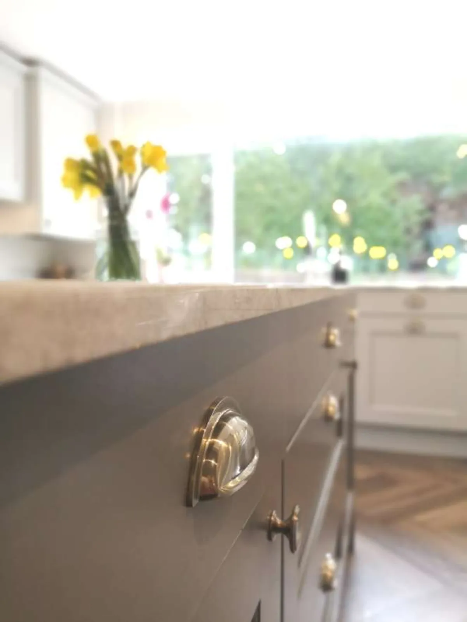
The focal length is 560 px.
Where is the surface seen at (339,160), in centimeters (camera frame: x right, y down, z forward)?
(67, -95, 352)

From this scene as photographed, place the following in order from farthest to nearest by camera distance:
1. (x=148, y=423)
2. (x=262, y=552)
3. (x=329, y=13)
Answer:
1. (x=329, y=13)
2. (x=262, y=552)
3. (x=148, y=423)

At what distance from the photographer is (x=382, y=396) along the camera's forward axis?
2.84m

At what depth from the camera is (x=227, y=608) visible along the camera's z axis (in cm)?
35

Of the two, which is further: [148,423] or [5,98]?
[5,98]

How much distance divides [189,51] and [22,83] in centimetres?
91

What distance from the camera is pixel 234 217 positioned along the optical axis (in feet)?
12.0

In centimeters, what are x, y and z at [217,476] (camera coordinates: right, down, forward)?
(-1, 9, 29)

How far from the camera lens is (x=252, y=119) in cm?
345

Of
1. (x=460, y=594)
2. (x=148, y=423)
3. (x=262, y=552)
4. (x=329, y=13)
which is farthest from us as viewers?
(x=329, y=13)

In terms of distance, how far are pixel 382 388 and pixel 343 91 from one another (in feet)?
5.74

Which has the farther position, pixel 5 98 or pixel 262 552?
pixel 5 98

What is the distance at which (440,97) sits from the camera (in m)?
3.17

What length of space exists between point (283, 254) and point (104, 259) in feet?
8.43

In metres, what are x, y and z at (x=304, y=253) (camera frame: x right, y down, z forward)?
(0.45, -0.37, 3.54)

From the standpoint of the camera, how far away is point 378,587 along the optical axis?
161 cm

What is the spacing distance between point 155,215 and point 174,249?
0.84ft

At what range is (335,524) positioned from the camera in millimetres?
1146

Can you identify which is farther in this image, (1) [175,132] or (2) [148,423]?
(1) [175,132]

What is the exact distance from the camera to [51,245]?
11.5ft

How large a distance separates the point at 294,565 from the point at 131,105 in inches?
137

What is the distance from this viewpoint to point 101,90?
11.4 ft

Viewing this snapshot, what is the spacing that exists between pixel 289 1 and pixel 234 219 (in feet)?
4.74
